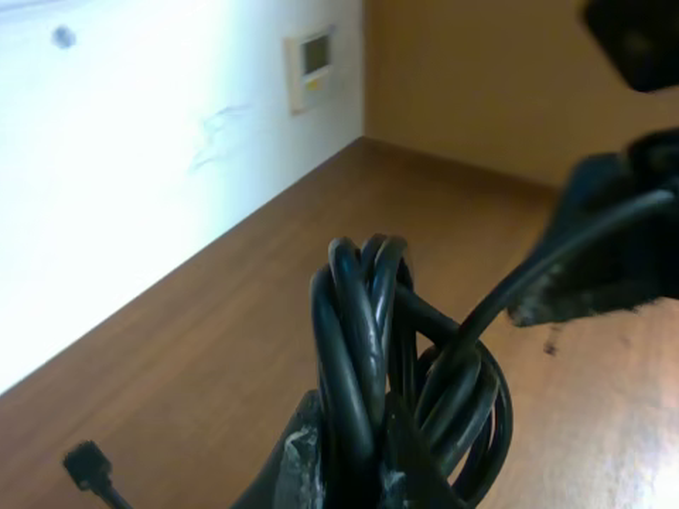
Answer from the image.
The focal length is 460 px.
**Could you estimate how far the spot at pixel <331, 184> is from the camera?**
88.1 cm

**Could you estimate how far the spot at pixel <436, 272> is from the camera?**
67.2 cm

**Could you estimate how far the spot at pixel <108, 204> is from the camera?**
57.5 cm

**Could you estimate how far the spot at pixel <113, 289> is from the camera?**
62.3 cm

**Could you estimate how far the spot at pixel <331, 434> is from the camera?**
8.3 cm

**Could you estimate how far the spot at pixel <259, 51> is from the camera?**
69.9 cm

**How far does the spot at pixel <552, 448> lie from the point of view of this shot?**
45.6 cm

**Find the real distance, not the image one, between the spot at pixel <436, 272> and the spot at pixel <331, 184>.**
30.6 cm

